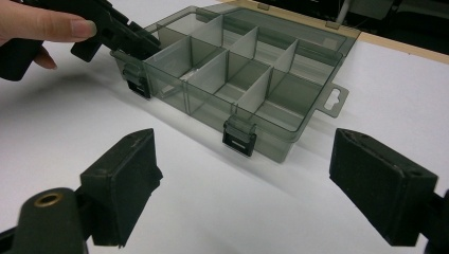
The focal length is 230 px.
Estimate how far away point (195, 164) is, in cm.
18.5
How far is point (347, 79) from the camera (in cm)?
26.9
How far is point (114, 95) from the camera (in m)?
0.236
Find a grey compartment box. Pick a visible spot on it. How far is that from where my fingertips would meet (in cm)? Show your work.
Where the fingertips would meet: pixel (242, 140), depth ≈ 11.2 cm
Grey compartment box: pixel (244, 66), depth ≈ 22.5 cm
Forward = object depth - fingertip depth = 22.5 - 11.2 = 11.3 cm
Right of the fingertips ≈ 1.1 cm
Down from the fingertips ≈ -6.6 cm
Distance = √(forward² + right² + down²) = √(11.3² + 1.1² + (-6.6)²) = 13.1 cm
